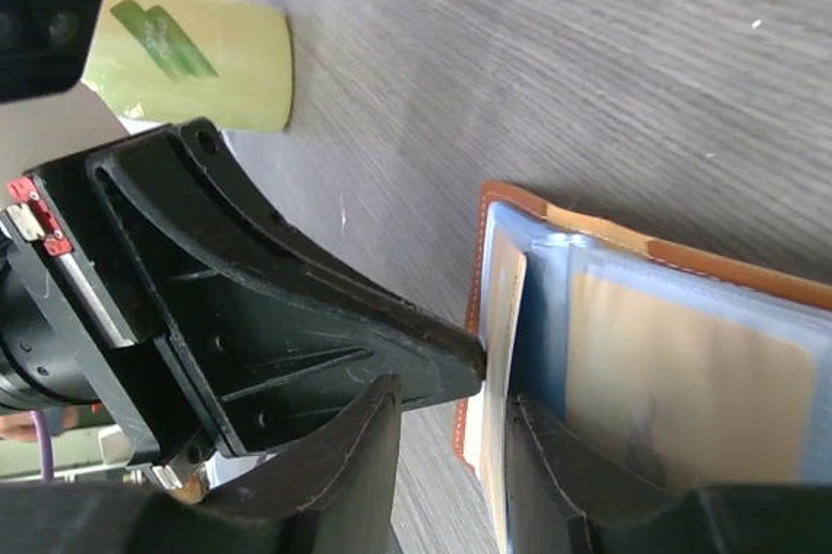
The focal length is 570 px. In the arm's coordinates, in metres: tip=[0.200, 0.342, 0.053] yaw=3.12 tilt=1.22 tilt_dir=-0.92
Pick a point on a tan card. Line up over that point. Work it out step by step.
Tan card: pixel (689, 396)
Spot straight below the gripper: (562, 381)
Offset right in the image ≈ 0.061 m
Offset up in the image ≈ 0.007 m (measured parallel to the ground, though from here the point appears below the landing spot)
Image right, in the arm's axes = (cos(yaw), sin(yaw)) = (cos(3.12), sin(3.12)) = (-1.000, 0.022)
Image up, in the arm's axes = (-sin(yaw), cos(yaw)) = (-0.022, -1.000)
Move = offset right * image right + offset up * image up = 0.061 * (-1.000, 0.022) + 0.007 * (-0.022, -1.000) = (-0.061, -0.006) m
Goal = tip + move = (0.200, 0.342) + (-0.061, -0.006) = (0.139, 0.336) m
Distance to move = sqrt((-0.061)^2 + (-0.006)^2) = 0.061 m
Lined up before the move (within 0.02 m)? 0.061 >= 0.02, so no
